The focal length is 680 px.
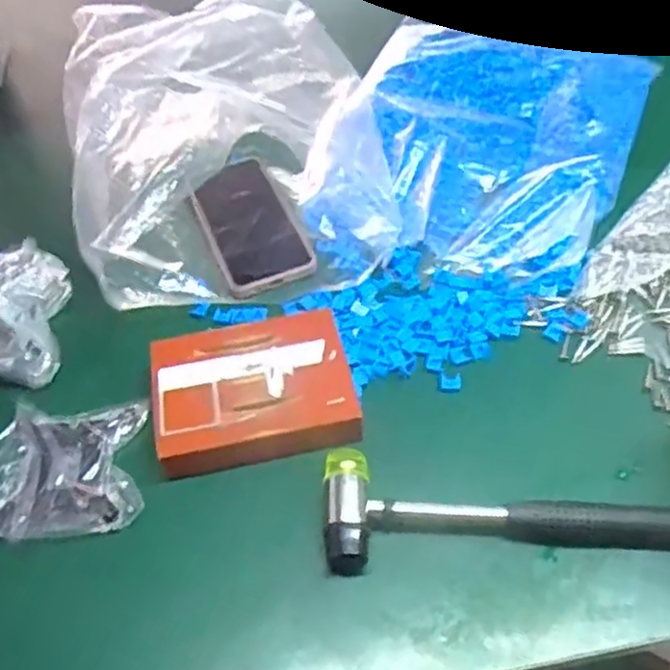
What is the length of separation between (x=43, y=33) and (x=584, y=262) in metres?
0.757

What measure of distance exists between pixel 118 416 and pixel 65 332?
0.104 metres

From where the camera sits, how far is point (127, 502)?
446 millimetres

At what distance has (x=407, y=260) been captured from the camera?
57.5cm

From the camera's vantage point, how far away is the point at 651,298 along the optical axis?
0.543 m

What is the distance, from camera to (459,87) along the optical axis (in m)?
0.688

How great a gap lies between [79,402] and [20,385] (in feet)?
0.155

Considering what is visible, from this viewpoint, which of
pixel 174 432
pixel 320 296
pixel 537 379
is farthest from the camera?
pixel 320 296

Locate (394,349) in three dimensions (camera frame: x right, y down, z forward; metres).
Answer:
(0.045, 0.011, 0.521)

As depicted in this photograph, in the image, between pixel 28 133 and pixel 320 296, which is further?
pixel 28 133

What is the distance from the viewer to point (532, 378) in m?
0.506

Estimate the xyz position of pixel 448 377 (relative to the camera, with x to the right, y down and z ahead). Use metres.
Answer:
(0.083, 0.032, 0.503)

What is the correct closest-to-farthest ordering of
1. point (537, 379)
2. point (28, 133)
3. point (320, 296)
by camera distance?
1. point (537, 379)
2. point (320, 296)
3. point (28, 133)

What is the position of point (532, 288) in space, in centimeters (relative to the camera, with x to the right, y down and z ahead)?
(15.9, -3.7, 55.2)

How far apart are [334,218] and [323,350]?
0.165m

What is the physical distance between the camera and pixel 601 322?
1.734 ft

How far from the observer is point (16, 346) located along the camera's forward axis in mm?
502

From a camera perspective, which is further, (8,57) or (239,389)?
(8,57)

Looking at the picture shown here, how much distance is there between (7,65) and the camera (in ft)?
2.792

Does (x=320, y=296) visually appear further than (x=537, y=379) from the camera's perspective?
Yes

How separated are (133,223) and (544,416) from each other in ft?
1.155

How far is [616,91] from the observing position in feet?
2.205

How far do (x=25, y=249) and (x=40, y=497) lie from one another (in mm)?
204
